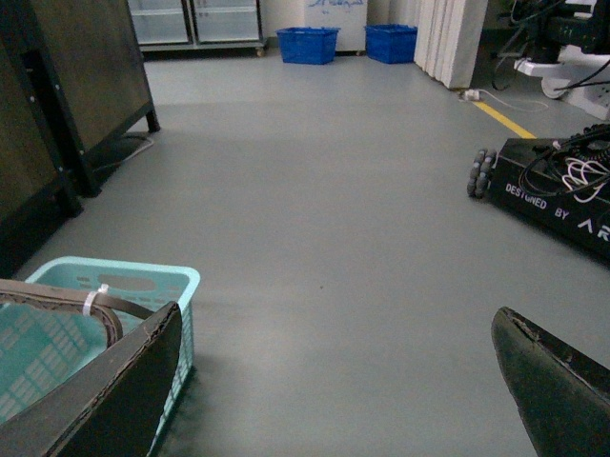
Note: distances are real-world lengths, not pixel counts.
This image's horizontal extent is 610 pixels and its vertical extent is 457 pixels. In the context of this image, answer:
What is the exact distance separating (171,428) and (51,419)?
645mm

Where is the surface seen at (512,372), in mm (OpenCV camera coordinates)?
(50, 34, 90)

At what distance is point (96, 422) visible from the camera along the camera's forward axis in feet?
0.215

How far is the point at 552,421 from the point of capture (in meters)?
0.079

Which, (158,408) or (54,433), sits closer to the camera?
(54,433)

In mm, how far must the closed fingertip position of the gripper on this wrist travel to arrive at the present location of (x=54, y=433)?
63

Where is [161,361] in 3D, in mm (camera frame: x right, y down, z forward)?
(-33, 29, 86)

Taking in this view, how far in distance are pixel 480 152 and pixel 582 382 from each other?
1.277m

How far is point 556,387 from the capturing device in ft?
0.253

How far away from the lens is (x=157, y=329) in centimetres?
8.5

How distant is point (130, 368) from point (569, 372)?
0.086m

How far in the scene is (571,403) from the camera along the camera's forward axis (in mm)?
74

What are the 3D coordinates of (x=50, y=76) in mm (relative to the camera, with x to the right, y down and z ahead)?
(-741, -456, 1094)

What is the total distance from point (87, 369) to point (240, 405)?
629 mm

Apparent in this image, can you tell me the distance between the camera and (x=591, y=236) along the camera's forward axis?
914 mm

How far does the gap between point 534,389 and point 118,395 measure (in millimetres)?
87

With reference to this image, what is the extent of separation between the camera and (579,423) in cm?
7.2

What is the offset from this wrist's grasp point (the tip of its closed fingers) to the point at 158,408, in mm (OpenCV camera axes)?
(-42, 18, -13)

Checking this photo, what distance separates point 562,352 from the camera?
78 millimetres

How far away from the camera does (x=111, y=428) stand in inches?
2.76

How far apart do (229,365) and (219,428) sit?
121 millimetres
